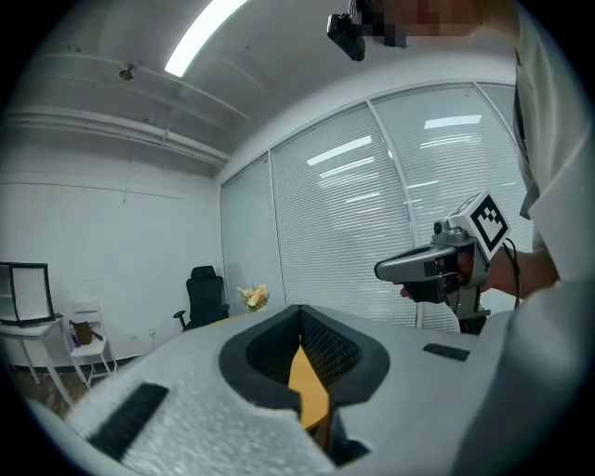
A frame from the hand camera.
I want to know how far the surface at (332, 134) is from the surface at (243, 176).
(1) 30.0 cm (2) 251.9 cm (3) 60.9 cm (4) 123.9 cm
4
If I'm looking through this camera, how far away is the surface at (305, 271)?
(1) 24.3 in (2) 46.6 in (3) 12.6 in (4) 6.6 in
2
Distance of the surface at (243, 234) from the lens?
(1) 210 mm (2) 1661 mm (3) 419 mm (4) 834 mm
2
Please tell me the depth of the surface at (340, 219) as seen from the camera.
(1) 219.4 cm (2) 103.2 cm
2
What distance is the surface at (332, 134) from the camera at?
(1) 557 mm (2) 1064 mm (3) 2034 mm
2
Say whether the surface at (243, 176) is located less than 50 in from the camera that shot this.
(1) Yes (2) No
2
